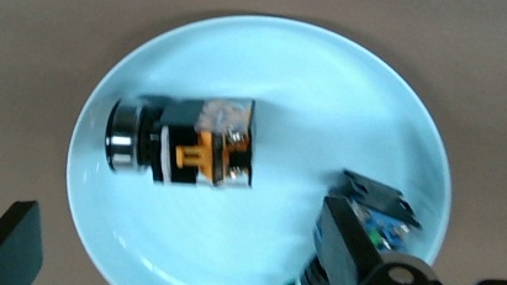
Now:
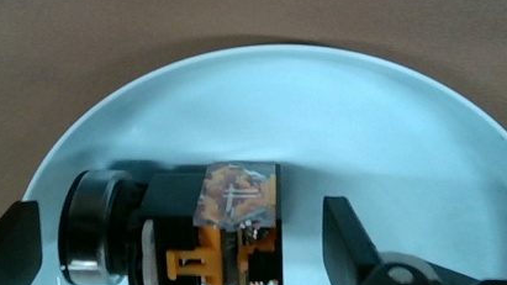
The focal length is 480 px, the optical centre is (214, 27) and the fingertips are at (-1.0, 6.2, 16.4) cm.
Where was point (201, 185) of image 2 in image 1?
[200, 110]
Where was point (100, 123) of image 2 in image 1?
[131, 67]
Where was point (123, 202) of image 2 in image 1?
[148, 119]
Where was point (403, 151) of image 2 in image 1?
[341, 95]
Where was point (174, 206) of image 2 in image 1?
[182, 120]
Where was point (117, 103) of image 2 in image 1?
[144, 53]
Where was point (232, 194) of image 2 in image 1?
[221, 115]
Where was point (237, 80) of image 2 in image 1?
[228, 40]
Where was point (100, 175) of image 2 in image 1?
[131, 103]
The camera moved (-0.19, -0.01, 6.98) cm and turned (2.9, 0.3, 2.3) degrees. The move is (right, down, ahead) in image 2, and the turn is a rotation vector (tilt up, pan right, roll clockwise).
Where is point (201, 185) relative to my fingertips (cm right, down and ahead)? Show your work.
Same point in image 1: (200, 110)
Lens distortion: small
With the camera's turn undone = (200, 110) rotated by (-2.9, -0.3, -2.3) degrees = (201, 136)
Disparity in y = 136 − 185 = -49 px
Pixels from centre = 136 − 27 = 109 px
Depth = (focal length × move down − pixels from centre × move ahead) ÷ disparity = (480 × (-0.01) − 109 × 6.98) ÷ (-49) = (-4.8 − 760.82) ÷ (-49) = -765.62 ÷ (-49) = 15.6 cm
Right of the camera = (x − centre x) × depth ÷ focal length = (201 − 214) × 15.6 ÷ 480 = -0.4 cm
Down from the camera = (y − centre y) × depth ÷ focal length = (185 − 27) × 15.6 ÷ 480 = 5.1 cm
From the fingertips = (right, down, depth) − fingertips = (-0.4, 5.1, 15.6) − (-1.0, 6.2, 16.4) = (0.6, -1.1, -0.8) cm
If I closed now, would that point be between the fingertips? maybe
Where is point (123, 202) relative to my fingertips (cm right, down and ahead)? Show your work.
Same point in image 1: (148, 119)
Lens distortion: small
With the camera's turn undone = (148, 119) rotated by (-2.9, -0.3, -2.3) degrees = (149, 147)
Disparity in y = 147 − 202 = -55 px
Pixels from centre = 147 − 27 = 120 px
Depth = (focal length × move down − pixels from centre × move ahead) ÷ disparity = (480 × (-0.01) − 120 × 6.98) ÷ (-55) = (-4.8 − 837.6) ÷ (-55) = -842.4 ÷ (-55) = 15.3 cm
Right of the camera = (x − centre x) × depth ÷ focal length = (123 − 214) × 15.3 ÷ 480 = -2.9 cm
Down from the camera = (y − centre y) × depth ÷ focal length = (202 − 27) × 15.3 ÷ 480 = 5.6 cm
From the fingertips = (right, down, depth) − fingertips = (-2.9, 5.6, 15.3) − (-1.0, 6.2, 16.4) = (-1.9, -0.6, -1.1) cm
If I closed now, would that point be between the fingertips? yes
